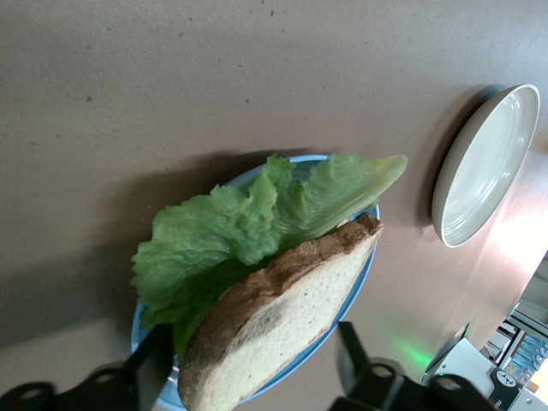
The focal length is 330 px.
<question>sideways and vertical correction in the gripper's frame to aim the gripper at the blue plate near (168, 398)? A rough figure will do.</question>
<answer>left: 6 centimeters / down: 6 centimeters</answer>
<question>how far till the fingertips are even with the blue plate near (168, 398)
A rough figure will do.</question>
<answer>~3 centimeters</answer>
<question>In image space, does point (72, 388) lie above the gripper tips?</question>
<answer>no</answer>
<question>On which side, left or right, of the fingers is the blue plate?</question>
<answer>left</answer>
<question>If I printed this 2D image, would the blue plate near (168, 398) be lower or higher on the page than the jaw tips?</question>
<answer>lower</answer>
